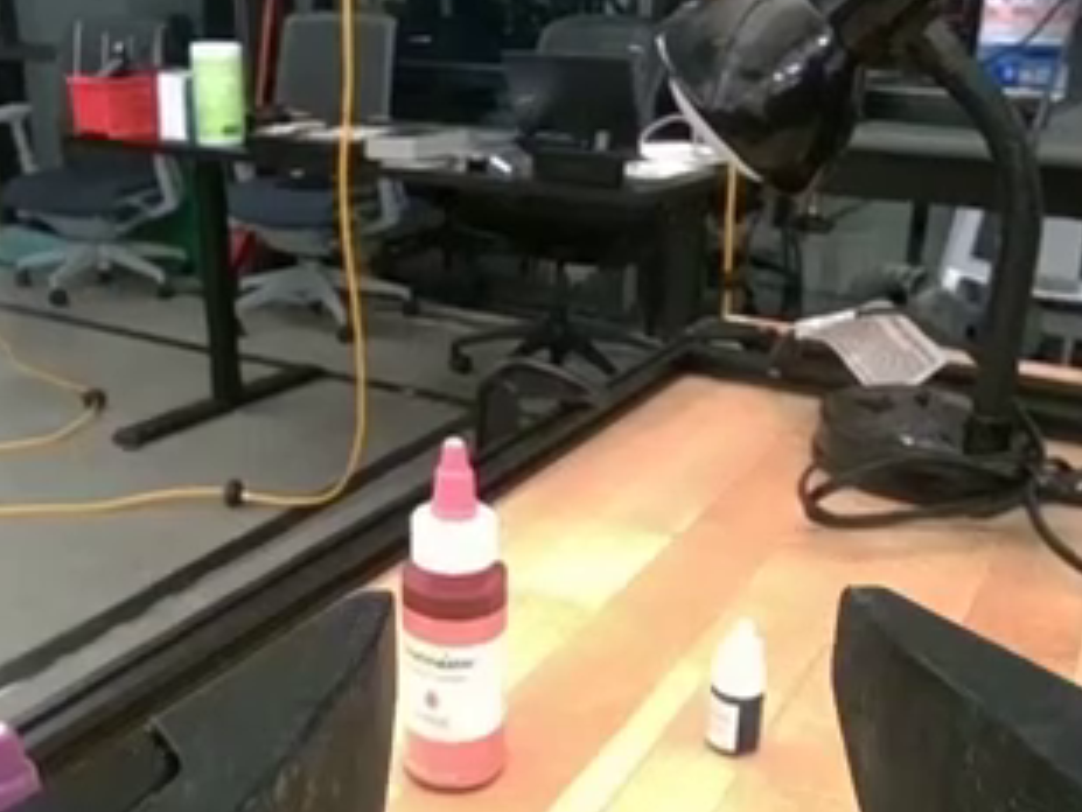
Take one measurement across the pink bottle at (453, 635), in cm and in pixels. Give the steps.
True size ~ 11.8 cm
Endpoints: (453, 439), (453, 789)
Size in the image = 789 - 439 = 350 px
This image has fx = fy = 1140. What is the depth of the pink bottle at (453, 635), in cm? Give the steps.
Depth = focal length * true size / size in the image = 1140 * 11.8 / 350 = 38.4 cm
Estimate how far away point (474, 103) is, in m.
3.571
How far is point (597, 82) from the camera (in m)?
2.435
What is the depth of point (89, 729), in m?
0.393
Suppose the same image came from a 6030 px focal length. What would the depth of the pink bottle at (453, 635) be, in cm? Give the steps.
Depth = focal length * true size / size in the image = 6030 * 11.8 / 350 = 203.3 cm
